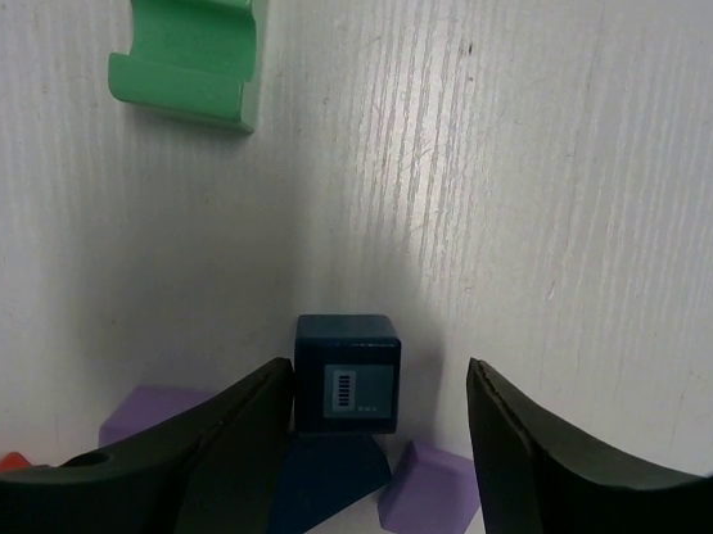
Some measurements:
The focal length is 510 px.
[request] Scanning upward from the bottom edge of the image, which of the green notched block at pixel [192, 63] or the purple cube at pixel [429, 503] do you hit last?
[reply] The green notched block.
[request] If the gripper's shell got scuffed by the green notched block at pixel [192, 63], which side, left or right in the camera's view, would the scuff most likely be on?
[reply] Left.
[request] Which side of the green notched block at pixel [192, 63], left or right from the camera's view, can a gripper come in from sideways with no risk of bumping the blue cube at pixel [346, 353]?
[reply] Left.
